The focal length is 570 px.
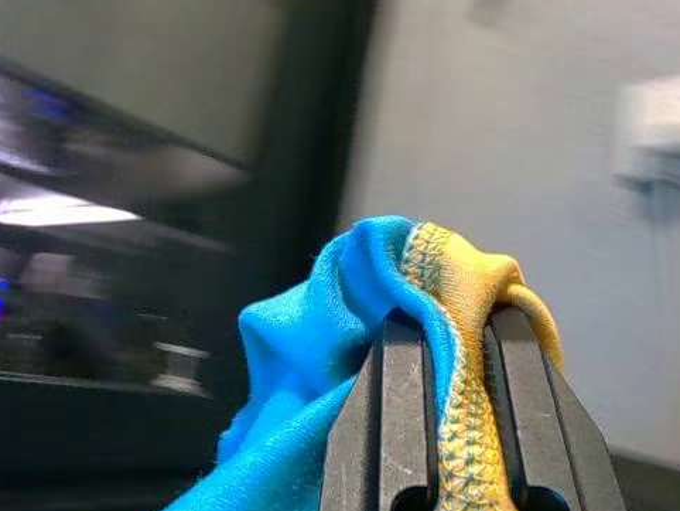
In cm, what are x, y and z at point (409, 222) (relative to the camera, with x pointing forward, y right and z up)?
(10.3, 1.3, 0.6)

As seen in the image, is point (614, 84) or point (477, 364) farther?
point (614, 84)

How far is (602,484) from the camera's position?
65 mm

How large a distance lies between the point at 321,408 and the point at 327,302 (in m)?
0.024

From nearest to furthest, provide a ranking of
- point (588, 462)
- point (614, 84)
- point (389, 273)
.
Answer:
1. point (588, 462)
2. point (389, 273)
3. point (614, 84)

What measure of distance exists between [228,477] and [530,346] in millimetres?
49

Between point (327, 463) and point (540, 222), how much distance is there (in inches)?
17.60

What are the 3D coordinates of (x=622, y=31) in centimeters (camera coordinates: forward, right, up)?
(47.4, 24.9, 19.6)

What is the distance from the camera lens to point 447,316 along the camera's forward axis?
3.40 inches

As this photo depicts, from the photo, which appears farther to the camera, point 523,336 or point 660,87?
point 660,87

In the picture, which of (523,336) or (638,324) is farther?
(638,324)

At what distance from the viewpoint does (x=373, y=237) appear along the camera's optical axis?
0.100 meters

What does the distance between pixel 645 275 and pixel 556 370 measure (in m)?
0.378

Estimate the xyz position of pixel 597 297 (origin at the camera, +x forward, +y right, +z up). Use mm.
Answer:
(424, 198, -32)

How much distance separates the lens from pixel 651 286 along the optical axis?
0.399 m

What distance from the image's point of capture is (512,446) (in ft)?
0.228

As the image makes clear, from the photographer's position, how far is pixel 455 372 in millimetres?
78

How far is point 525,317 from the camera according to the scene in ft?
0.298

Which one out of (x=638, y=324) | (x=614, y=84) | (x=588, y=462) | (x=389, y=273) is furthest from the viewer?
(x=614, y=84)

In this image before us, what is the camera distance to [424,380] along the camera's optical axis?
3.09 inches

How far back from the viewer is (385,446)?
0.069 meters

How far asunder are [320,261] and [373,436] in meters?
0.045
